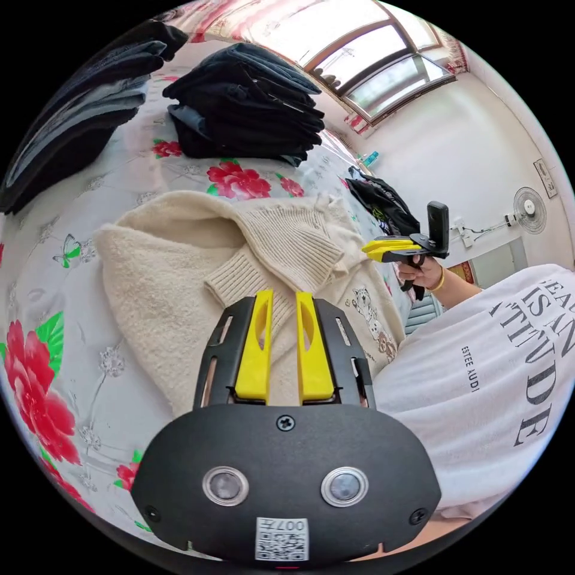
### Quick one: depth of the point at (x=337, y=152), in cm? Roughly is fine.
around 110 cm

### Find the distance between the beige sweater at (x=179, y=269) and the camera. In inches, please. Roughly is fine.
around 7 in

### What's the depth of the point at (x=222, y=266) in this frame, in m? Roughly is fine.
around 0.21 m

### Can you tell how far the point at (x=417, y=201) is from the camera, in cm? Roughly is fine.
around 159 cm

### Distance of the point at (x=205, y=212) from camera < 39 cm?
yes

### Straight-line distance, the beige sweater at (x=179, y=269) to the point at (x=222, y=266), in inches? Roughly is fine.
around 2 in

